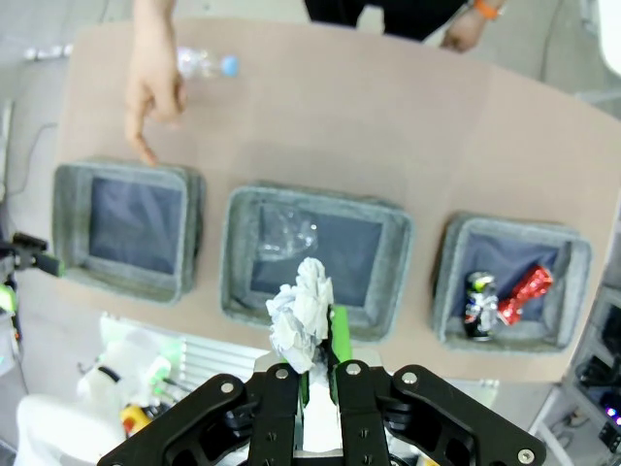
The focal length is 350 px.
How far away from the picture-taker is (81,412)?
494 mm

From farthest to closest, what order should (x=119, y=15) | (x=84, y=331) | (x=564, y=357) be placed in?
(x=84, y=331) → (x=119, y=15) → (x=564, y=357)

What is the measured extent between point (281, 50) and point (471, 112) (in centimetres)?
34.3

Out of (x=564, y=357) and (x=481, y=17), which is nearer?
(x=481, y=17)

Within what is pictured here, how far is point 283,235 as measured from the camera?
55.6 cm

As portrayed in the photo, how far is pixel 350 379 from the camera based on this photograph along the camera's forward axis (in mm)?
101

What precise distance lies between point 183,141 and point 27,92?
1770mm

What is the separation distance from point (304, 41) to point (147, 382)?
805 millimetres

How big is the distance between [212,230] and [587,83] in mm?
1956

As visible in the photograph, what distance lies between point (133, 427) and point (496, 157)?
109.7 centimetres

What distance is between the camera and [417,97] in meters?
0.548

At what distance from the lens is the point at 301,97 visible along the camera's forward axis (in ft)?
1.840

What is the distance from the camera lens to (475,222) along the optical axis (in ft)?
1.695

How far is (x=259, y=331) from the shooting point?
647 mm

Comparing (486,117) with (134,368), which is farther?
(134,368)

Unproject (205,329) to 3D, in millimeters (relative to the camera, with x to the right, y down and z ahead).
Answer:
(-199, 169, 654)

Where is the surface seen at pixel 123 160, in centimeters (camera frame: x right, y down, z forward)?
(-34.8, -15.3, 59.8)

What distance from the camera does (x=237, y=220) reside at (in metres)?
0.558

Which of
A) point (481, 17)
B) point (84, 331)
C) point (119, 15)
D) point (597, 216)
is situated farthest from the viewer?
point (84, 331)

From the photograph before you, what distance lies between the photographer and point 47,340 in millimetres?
1755

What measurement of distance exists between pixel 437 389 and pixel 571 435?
105.13 inches

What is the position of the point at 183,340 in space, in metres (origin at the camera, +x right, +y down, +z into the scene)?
(-0.305, 0.241, 0.813)
